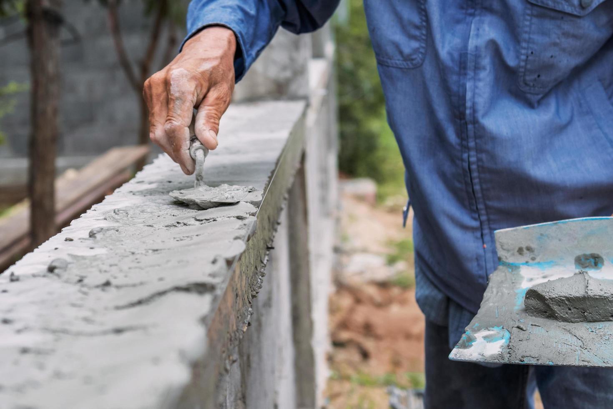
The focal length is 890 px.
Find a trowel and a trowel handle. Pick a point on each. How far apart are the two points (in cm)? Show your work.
Trowel: at (209, 192), depth ≈ 100.1 cm
Trowel handle: at (199, 159), depth ≈ 102.3 cm
Gap across the image ≈ 4.0 cm
Depth gap = 102.3 - 100.1 = 2.2 cm
Straight-line distance = √(gap across the image² + depth gap²) = √(4.0² + 2.2²) = 4.6 cm
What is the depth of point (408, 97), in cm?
115.5
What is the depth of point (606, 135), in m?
1.094
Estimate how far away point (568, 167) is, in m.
1.089
